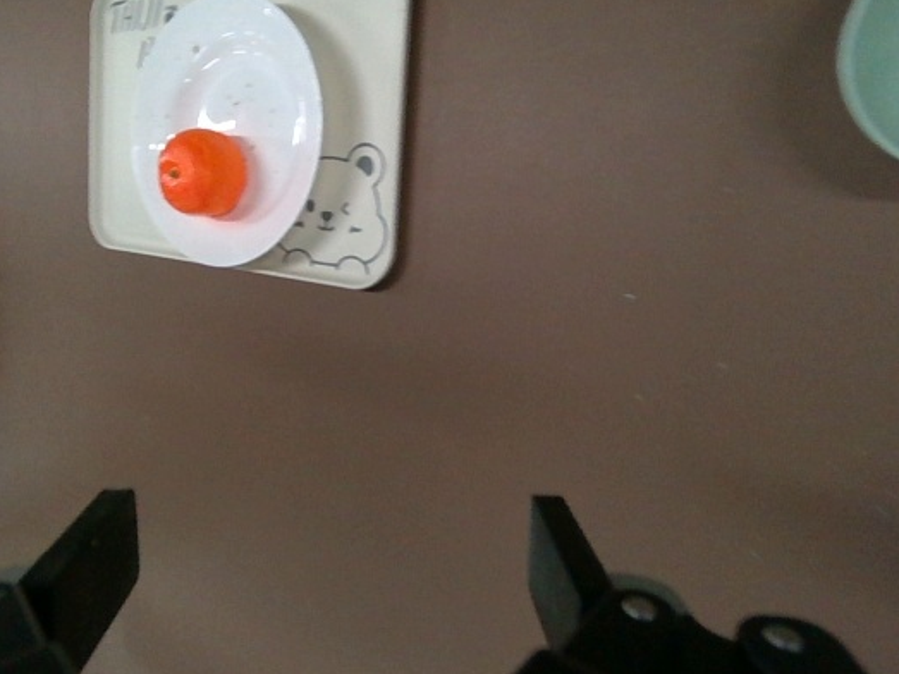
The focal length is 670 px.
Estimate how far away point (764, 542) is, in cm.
37.9
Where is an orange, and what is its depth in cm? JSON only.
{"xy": [205, 172], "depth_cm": 54.1}
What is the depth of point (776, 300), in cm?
36.8
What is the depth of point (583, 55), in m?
0.418
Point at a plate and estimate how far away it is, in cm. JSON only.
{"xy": [241, 78], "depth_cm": 56.9}
